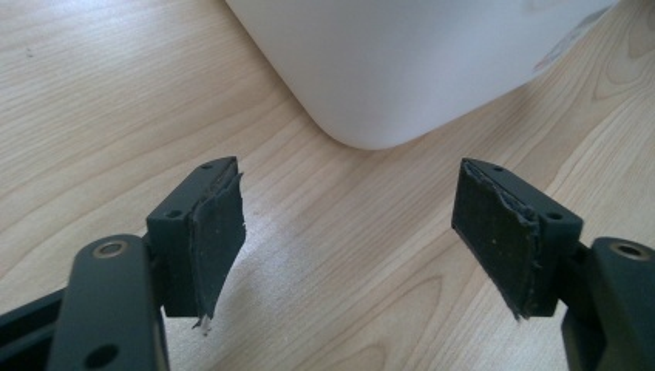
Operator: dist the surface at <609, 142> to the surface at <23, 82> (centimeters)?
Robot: 32.4
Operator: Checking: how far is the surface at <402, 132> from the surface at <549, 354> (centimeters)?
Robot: 11.4
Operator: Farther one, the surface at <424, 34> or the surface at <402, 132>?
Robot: surface at <402, 132>
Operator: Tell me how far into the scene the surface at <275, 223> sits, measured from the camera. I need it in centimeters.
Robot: 14.6
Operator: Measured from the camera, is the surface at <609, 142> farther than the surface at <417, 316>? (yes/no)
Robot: Yes
